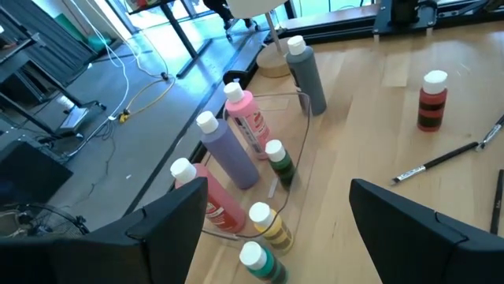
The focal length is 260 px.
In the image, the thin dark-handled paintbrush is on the right.
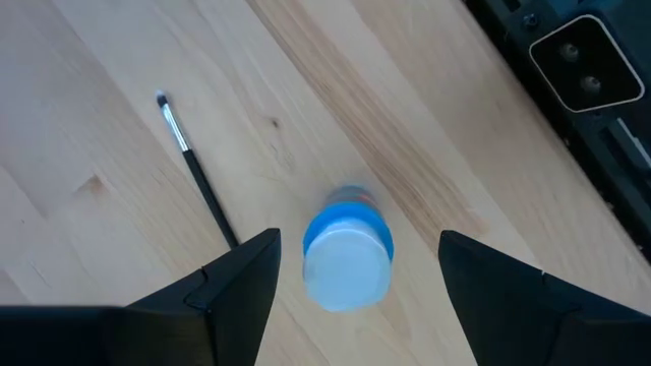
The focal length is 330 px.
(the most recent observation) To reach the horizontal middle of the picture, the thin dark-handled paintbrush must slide right.
